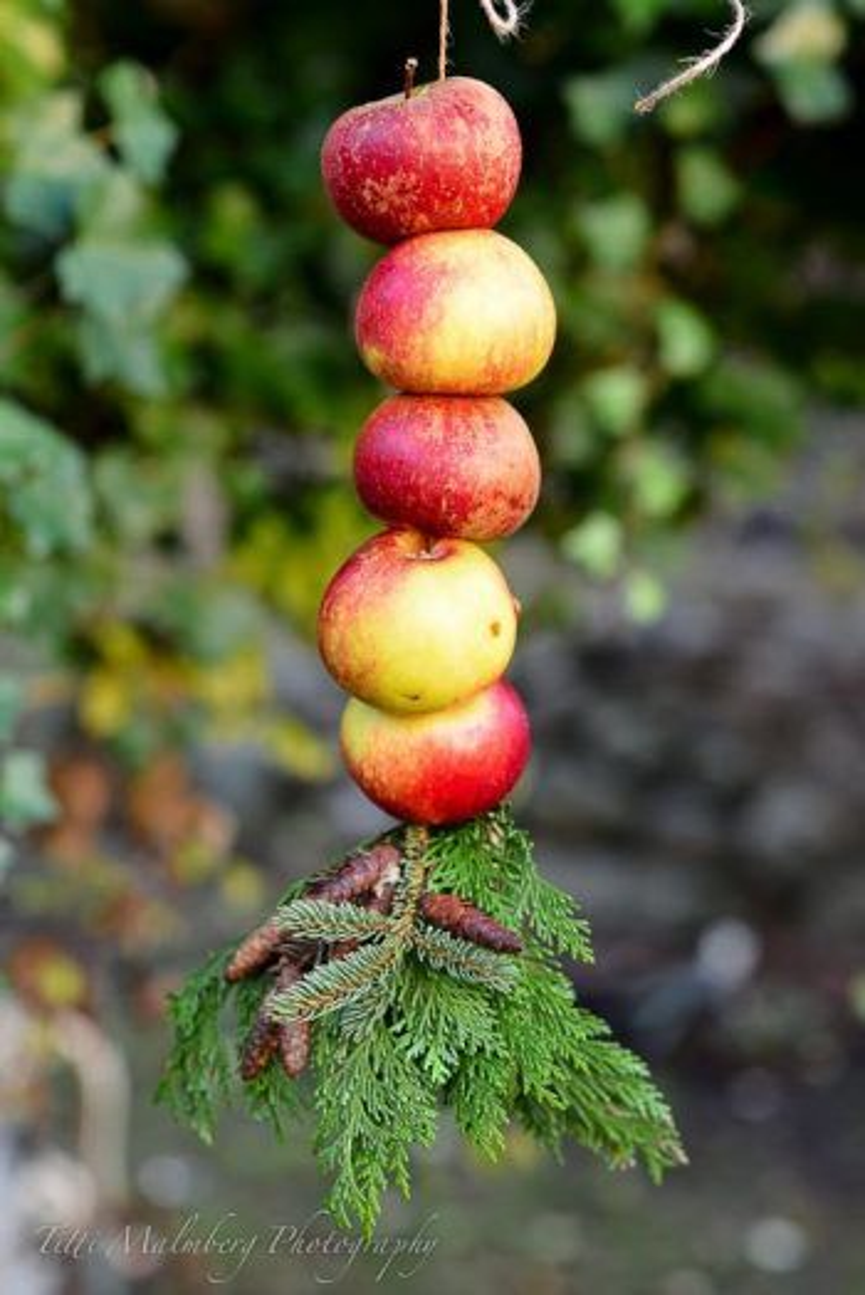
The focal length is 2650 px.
The z-distance from the camera to the yellow apple at 416,621 is 941 mm.
By my estimate, the apple at 455,315 is 938 mm from the camera.
The range from the camera to the pine cone at 468,923 is 965 mm.
The z-distance from the camera to the evergreen branch at 369,1120 is 937 mm.
The depth at the string of apples is 946 mm.
The camera is separated from pixel 426,777 by 967 mm.
